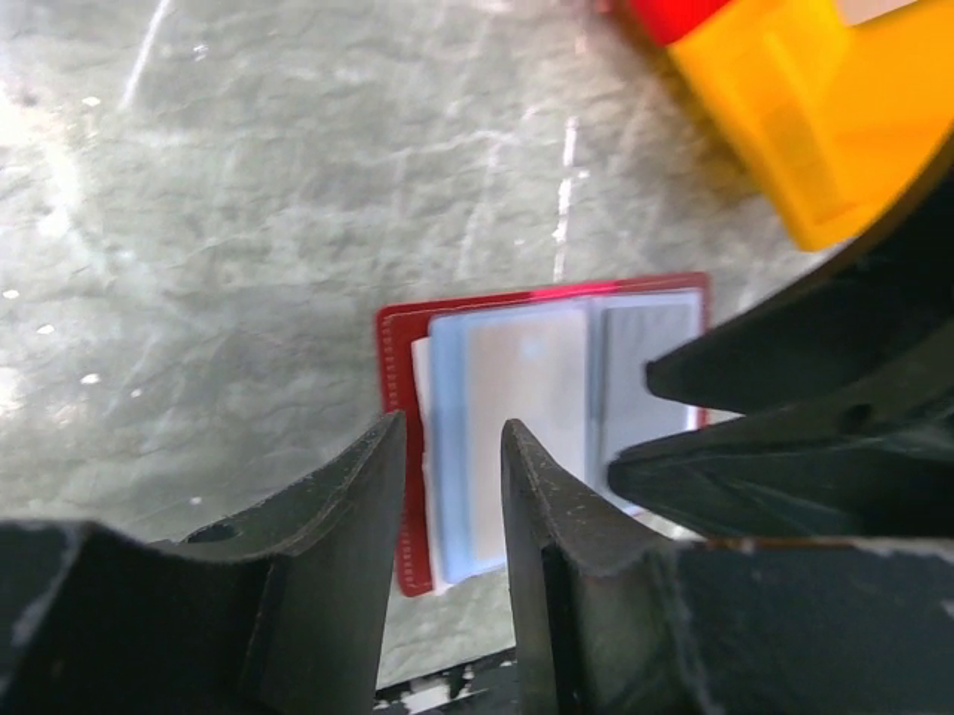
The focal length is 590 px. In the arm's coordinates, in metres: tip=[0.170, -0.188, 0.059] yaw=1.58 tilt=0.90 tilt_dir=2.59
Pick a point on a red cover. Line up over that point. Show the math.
Red cover: at (403, 323)
Spot straight below the gripper: (372, 394)
Error right in the image: about 0.011 m
Error up in the image: about 0.023 m
Image right, in the arm's axes = (cos(yaw), sin(yaw)) = (cos(1.58), sin(1.58)) = (-0.009, 1.000)
Image up, in the arm's axes = (-sin(yaw), cos(yaw)) = (-1.000, -0.009)
Move = error right * image right + error up * image up = 0.011 * (-0.009, 1.000) + 0.023 * (-1.000, -0.009) = (-0.023, 0.011) m
New position = tip + move = (0.170, -0.188) + (-0.023, 0.011) = (0.147, -0.177) m
Distance to move = sqrt((-0.023)^2 + 0.011^2) = 0.025 m
Lined up to begin with (within 0.02 m)? 0.025 >= 0.02, so no
